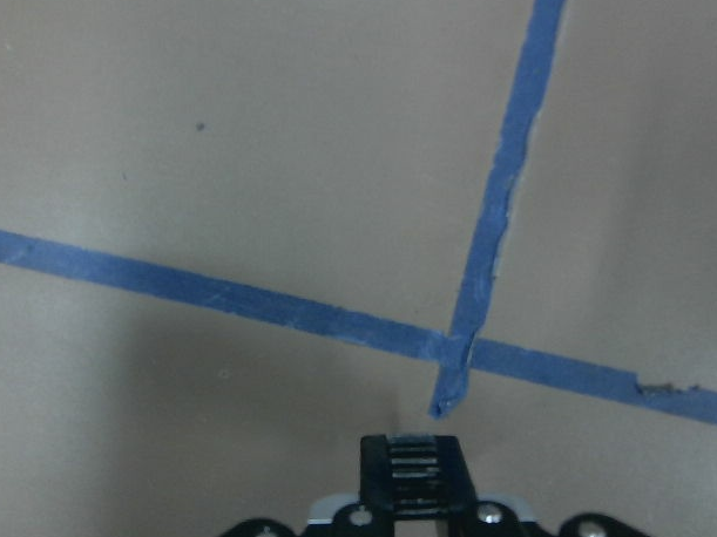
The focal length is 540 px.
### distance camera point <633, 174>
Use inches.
6.4 inches

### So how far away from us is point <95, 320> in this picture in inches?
6.8 inches

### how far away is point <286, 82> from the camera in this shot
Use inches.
6.4 inches

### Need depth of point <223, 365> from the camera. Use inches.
6.8 inches

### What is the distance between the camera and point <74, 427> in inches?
6.9 inches

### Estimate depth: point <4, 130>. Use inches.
6.6 inches

